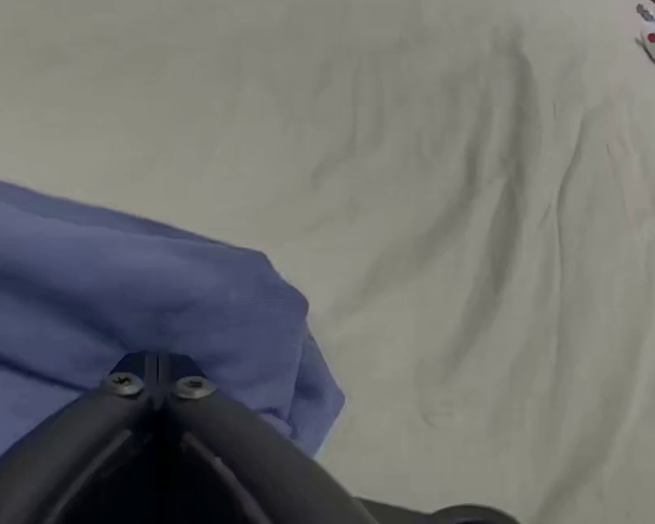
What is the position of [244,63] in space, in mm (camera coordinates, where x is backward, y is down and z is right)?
(-233, -109, -42)

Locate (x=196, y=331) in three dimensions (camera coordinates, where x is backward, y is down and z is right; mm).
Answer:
(-162, 26, -46)

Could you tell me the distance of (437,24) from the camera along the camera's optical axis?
0.316 m

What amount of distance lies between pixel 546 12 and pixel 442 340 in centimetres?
40.4

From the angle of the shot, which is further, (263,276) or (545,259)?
(545,259)

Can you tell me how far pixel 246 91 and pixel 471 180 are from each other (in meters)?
0.122

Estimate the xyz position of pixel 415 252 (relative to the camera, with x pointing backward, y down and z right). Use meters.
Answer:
(-0.187, -0.003, 0.036)

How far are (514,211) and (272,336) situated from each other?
12.6 centimetres

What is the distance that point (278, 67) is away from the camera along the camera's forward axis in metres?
0.237

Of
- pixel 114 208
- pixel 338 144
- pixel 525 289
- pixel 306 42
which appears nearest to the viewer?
pixel 114 208

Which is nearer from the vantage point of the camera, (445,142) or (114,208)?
(114,208)

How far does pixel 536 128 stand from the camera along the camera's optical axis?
0.258 m

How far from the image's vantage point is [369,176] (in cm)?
20.5

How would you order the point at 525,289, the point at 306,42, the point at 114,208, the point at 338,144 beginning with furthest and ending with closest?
1. the point at 306,42
2. the point at 338,144
3. the point at 525,289
4. the point at 114,208

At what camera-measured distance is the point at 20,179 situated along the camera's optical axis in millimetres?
157

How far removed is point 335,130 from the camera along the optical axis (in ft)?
0.713

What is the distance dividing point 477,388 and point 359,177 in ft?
0.330

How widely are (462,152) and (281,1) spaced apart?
0.171 m

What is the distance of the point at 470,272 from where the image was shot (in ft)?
0.615

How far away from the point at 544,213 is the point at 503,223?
0.030 m

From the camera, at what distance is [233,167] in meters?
0.189

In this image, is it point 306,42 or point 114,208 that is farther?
point 306,42

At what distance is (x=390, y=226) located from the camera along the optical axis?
0.626ft
